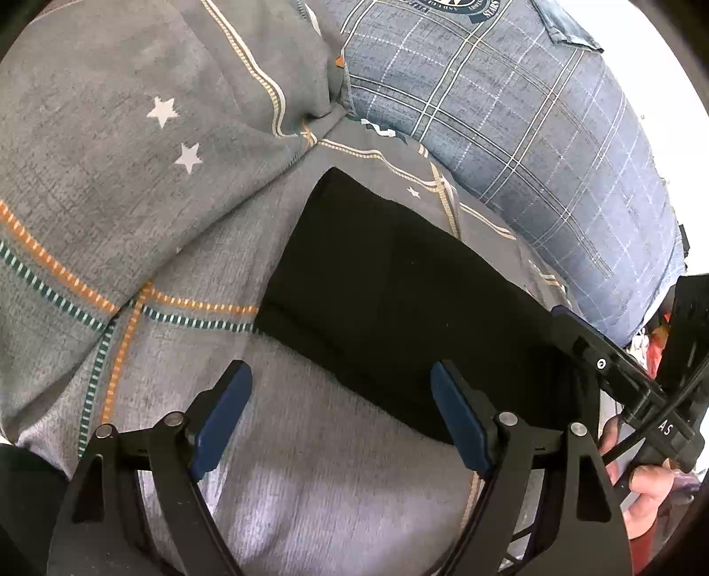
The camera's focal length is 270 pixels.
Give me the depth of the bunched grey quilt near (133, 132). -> ~3.2 inches
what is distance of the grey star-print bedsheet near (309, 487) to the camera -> ~4.1 inches
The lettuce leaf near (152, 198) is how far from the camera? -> not found
